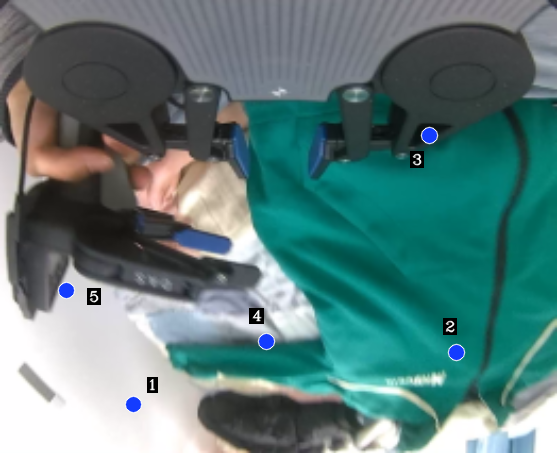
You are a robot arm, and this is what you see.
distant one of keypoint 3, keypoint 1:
keypoint 1
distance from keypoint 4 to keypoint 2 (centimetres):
33
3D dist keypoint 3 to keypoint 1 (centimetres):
188
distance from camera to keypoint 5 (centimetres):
111
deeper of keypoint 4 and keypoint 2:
keypoint 4
